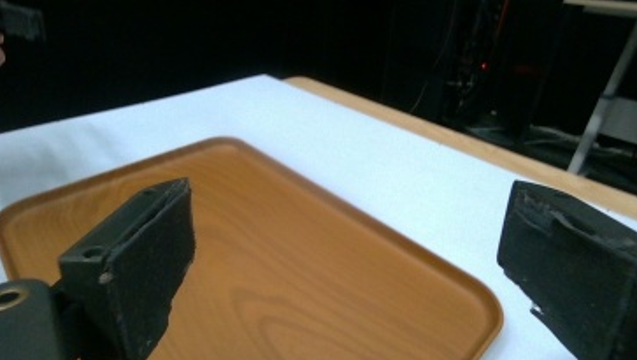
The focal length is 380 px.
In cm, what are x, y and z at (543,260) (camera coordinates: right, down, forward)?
(4.7, 1.7, 8.0)

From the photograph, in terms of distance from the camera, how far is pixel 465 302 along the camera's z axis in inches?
11.53

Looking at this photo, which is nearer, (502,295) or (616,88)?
(502,295)

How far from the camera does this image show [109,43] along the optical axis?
1.049 m

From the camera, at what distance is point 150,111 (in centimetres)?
59.6

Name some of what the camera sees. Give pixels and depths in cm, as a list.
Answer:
- tray [288, 271]: 31.2 cm

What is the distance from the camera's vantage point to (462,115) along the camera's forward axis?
217.6 centimetres

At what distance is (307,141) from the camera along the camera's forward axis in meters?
0.525

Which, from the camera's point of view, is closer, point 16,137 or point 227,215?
point 227,215

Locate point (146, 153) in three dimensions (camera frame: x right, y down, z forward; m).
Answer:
(-0.219, -0.033, 0.478)

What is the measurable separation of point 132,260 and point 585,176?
7.031 feet

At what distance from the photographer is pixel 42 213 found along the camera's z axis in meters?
0.361

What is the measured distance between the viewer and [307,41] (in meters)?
1.596

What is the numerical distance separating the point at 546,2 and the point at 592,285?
2.318 m

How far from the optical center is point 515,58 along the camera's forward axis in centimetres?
211.9

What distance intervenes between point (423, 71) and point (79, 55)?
4.249 ft

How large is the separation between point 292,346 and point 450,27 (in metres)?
1.613

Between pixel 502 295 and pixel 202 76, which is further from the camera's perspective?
pixel 202 76
